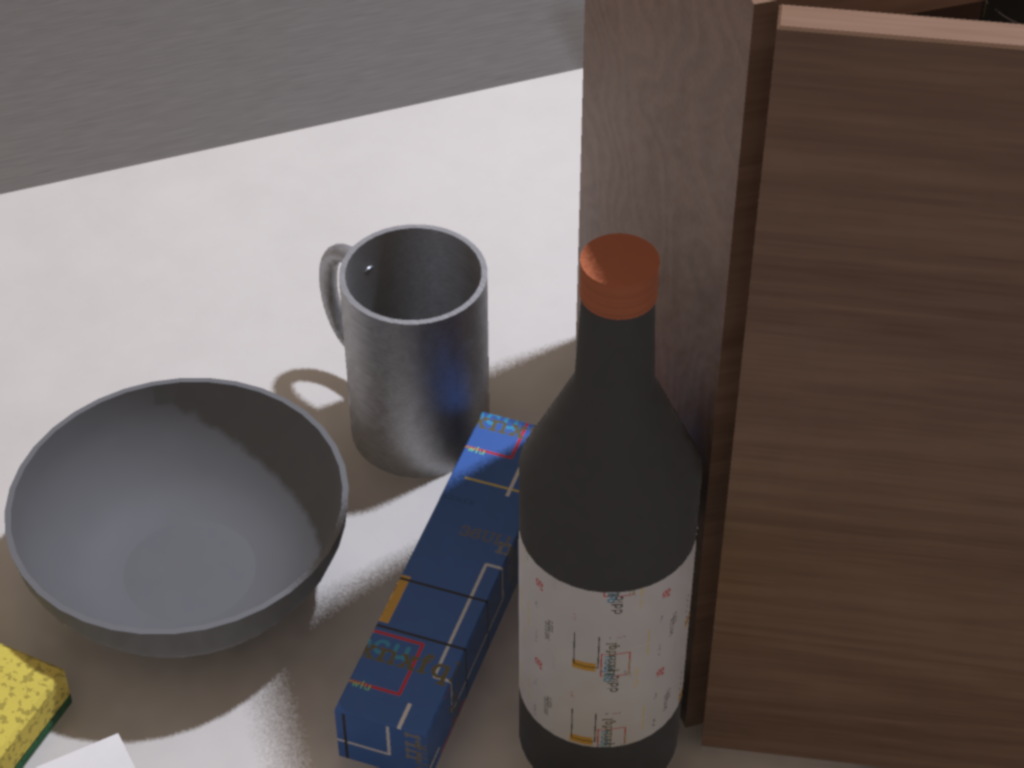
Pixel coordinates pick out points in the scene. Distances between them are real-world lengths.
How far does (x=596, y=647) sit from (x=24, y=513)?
31.7 cm

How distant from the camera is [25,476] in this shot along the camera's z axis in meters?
1.052

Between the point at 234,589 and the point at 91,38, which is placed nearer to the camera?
the point at 234,589

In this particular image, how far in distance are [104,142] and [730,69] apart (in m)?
2.130

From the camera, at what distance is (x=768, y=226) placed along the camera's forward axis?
0.769 m

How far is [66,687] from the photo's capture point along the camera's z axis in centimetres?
101.1

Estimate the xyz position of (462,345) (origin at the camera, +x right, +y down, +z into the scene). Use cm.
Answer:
(-2.5, -1.9, 106.8)

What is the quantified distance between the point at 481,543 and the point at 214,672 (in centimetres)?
14.5

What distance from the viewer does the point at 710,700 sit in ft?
3.197

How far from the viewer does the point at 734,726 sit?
986 millimetres

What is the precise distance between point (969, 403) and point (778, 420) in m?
0.074

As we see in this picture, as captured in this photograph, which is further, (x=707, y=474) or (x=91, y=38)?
(x=91, y=38)

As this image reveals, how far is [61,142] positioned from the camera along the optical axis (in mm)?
2782

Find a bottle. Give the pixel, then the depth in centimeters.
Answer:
[607,536], 85.2 centimeters

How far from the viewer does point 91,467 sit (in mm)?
1090

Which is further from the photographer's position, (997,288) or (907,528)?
(907,528)

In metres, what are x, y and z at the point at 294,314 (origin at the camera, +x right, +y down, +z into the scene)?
(-0.125, -0.040, 1.213)

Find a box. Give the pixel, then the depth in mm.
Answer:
(440, 610), 1013 mm

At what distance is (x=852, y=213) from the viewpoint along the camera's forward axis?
0.759 metres
